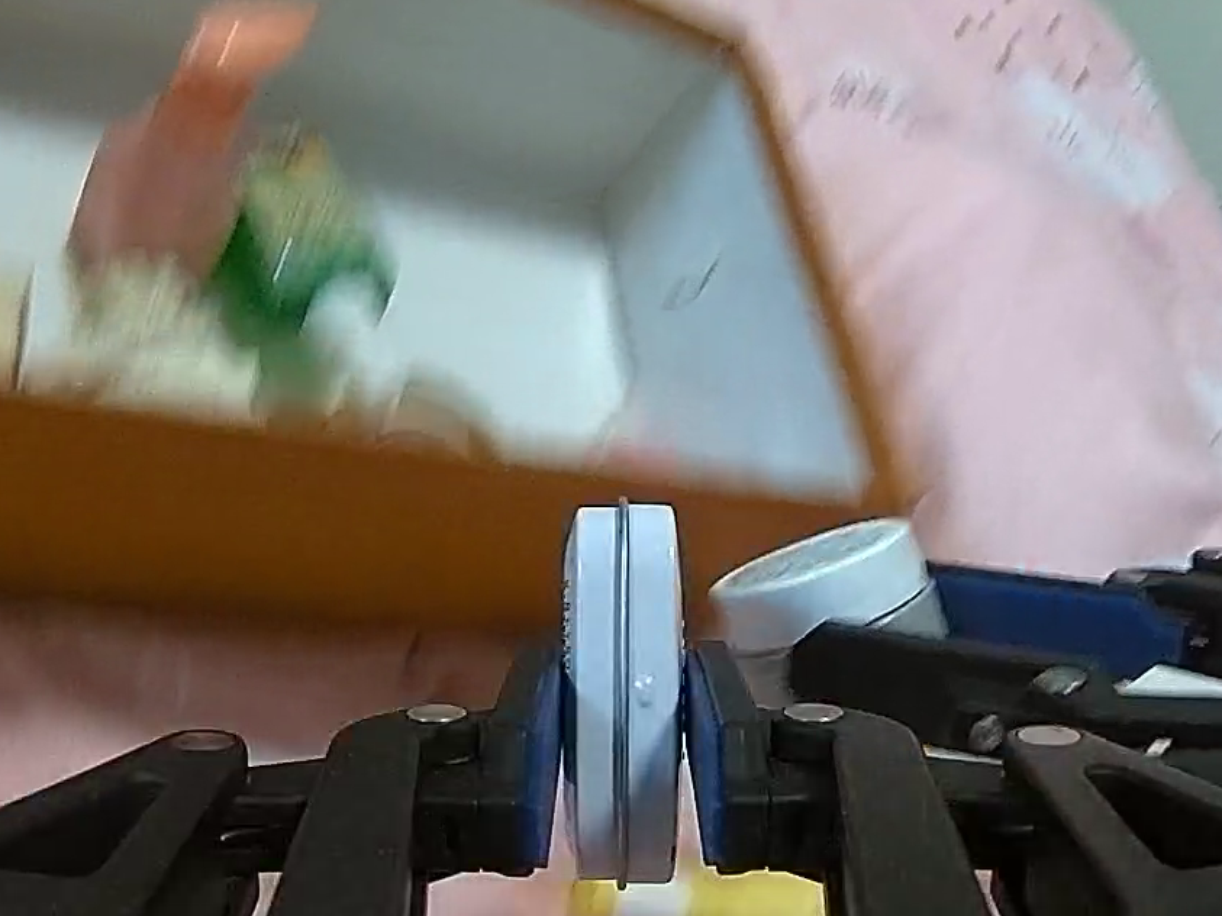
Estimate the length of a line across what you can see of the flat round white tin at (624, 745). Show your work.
True size ≈ 5.2 cm
Endpoints: (624, 503), (624, 886)
Apparent size = 886 − 503 = 383 px
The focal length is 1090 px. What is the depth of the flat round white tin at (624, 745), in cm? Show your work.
Depth = focal length × true size / apparent size = 1090 × 5.2 / 383 = 14.8 cm
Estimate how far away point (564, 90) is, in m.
0.428
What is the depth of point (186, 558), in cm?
25.4
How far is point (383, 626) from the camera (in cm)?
31.6
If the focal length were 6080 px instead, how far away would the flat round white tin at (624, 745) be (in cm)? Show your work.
Depth = focal length × true size / apparent size = 6080 × 5.2 / 383 = 82.5 cm
